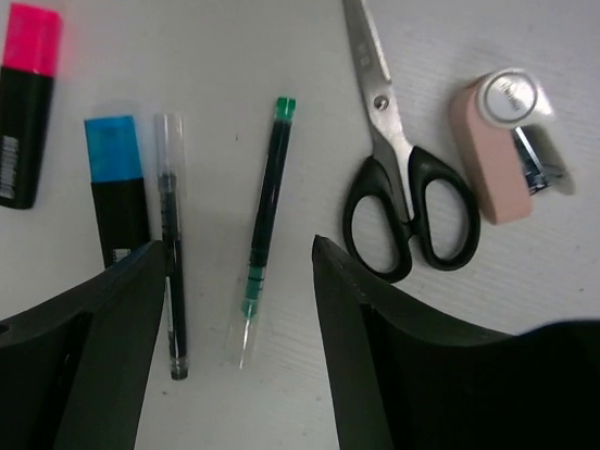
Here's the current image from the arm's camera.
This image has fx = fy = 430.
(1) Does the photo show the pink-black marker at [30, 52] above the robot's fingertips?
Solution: yes
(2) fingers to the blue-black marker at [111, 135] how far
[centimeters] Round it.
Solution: 10
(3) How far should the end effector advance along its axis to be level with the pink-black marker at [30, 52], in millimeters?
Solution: 110
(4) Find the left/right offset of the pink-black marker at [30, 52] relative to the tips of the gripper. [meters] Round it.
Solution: left: 0.11
